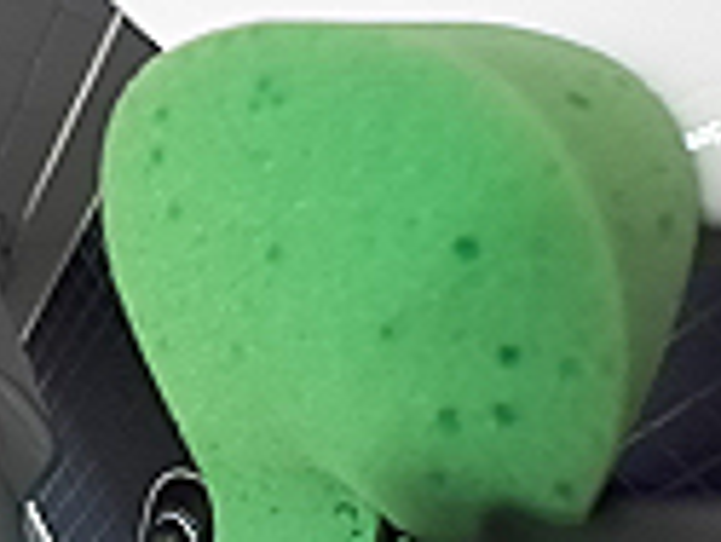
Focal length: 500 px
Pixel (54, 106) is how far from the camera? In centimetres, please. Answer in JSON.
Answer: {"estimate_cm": 67.5}
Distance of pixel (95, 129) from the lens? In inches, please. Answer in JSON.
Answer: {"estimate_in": 28.9}
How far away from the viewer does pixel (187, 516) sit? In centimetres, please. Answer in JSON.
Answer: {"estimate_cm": 43.1}
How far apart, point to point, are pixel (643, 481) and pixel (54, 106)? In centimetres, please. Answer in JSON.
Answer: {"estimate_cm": 84.1}
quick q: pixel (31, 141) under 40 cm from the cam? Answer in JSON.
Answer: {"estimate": false}
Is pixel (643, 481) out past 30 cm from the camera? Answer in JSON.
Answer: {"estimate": true}
